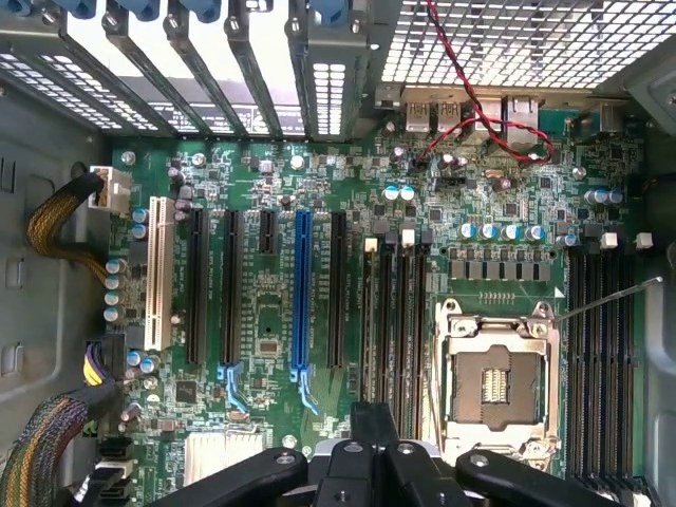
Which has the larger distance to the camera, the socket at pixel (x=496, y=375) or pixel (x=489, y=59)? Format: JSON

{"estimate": "socket at pixel (x=496, y=375)"}

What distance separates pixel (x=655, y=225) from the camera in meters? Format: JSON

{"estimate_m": 0.244}

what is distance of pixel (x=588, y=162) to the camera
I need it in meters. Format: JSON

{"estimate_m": 0.251}

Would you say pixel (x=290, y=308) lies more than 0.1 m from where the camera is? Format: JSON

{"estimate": true}

